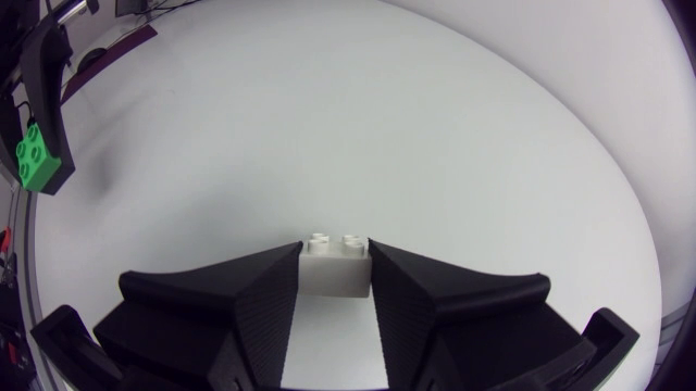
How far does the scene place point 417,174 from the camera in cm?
20.7

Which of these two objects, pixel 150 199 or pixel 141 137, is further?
pixel 141 137

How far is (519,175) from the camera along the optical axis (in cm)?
21.4

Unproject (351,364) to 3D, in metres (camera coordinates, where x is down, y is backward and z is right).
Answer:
(0.114, -0.125, 0.008)

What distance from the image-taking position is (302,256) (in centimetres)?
10.1

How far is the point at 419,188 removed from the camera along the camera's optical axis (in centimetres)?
19.9

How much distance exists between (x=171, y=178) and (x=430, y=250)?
0.757ft

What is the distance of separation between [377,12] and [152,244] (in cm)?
57.6

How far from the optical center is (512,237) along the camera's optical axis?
0.17m

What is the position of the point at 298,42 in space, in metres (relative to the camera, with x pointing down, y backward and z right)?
(-0.218, -0.338, -0.063)

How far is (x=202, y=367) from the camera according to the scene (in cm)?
2.7

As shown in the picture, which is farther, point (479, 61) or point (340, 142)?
point (479, 61)

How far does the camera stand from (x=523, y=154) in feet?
0.76

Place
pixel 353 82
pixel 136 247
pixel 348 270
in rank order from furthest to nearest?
pixel 353 82 > pixel 136 247 > pixel 348 270

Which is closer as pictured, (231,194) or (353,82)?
(231,194)

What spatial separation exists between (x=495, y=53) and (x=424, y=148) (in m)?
0.39

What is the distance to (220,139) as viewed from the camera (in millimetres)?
220

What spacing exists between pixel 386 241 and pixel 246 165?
0.432 feet

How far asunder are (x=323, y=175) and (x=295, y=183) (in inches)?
0.94

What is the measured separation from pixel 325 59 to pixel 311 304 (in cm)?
29.6

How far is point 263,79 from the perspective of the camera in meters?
0.28

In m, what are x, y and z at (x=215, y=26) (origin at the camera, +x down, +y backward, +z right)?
(-0.336, -0.406, -0.264)

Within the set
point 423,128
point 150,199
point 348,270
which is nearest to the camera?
point 348,270
